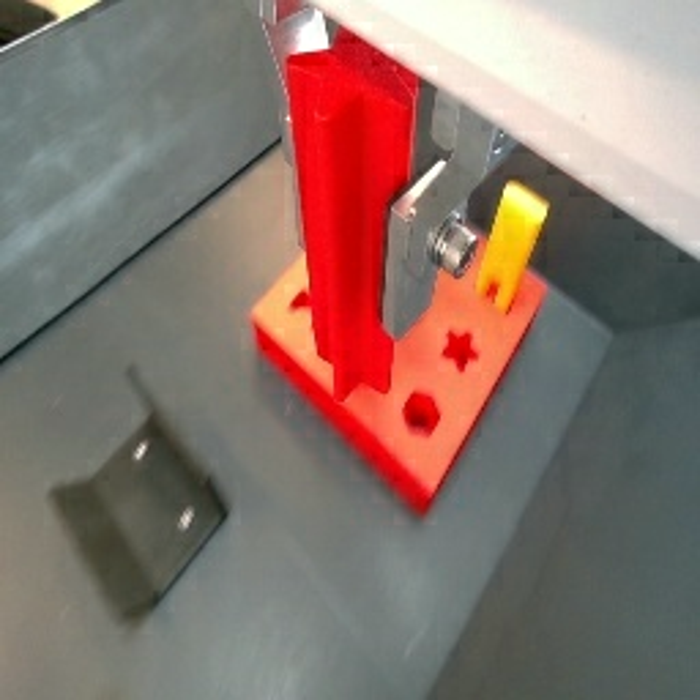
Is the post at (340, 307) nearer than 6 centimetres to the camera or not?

No

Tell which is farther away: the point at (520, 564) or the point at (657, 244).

point at (657, 244)

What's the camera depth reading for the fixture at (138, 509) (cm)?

40.3

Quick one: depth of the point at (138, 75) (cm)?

54.1

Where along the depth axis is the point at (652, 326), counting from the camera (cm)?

46.6

